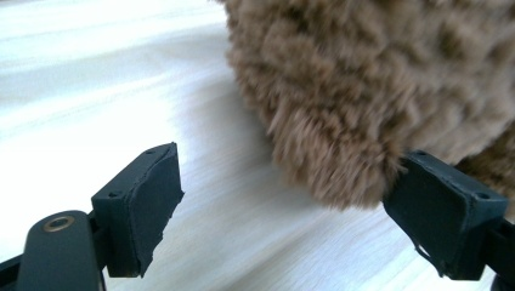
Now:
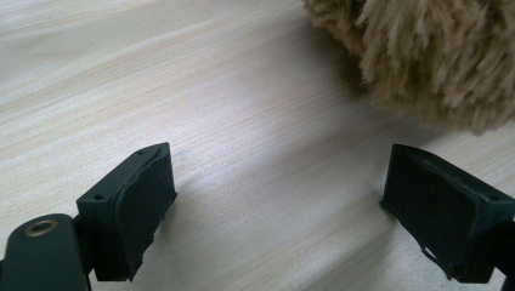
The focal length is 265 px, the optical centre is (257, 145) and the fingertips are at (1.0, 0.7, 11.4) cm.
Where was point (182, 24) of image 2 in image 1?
[135, 78]
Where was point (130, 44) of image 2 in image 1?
[83, 94]
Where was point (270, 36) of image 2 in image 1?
[212, 97]
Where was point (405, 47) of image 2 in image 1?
[292, 158]
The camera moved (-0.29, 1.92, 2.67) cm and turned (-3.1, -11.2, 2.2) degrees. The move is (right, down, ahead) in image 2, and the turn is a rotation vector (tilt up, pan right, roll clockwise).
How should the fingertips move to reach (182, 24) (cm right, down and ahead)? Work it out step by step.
Match in image 1: (135, 78)
Lens distortion: small
Corrected for the turn = (135, 78) rotated by (3.1, 11.2, -2.2) degrees = (189, 71)
Shift in y = 71 - 24 = 47 px
Pixels from centre = 71 - 145 = -74 px
Depth = (focal length * move down - pixels from centre * move ahead) / shift = (265 * 1.92 - (-74) * 2.67) / 47 = (508.8 - (-197.58)) / 47 = 706.38 / 47 = 15.0 cm
Right of the camera = (x - centre x) * depth / focal length = (182 - 257) * 15.0 / 265 = -4.2 cm
Down from the camera = (y - centre y) * depth / focal length = (24 - 145) * 15.0 / 265 = -6.8 cm
From the fingertips = (right, down, depth) - fingertips = (-4.2, -6.8, 15.0) - (1.0, 0.7, 11.4) = (-5.2, -7.5, 3.6) cm
Would the fingertips close on that exact spot? no
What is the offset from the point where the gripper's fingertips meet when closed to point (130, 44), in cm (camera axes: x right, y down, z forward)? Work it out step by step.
Match in image 1: (83, 94)
Lens distortion: small
Corrected for the turn = (83, 94) rotated by (3.1, 11.2, -2.2) degrees = (146, 90)
Shift in y = 90 - 44 = 46 px
Pixels from centre = 90 - 145 = -55 px
Depth = (focal length * move down - pixels from centre * move ahead) / shift = (265 * 1.92 - (-55) * 2.67) / 46 = (508.8 - (-146.85)) / 46 = 655.65 / 46 = 14.3 cm
Right of the camera ~ -6.9 cm
Down from the camera ~ -5.6 cm
From the fingertips = (right, down, depth) - fingertips = (-6.9, -5.6, 14.3) - (1.0, 0.7, 11.4) = (-7.9, -6.3, 2.9) cm
Would the fingertips close on that exact spot? no
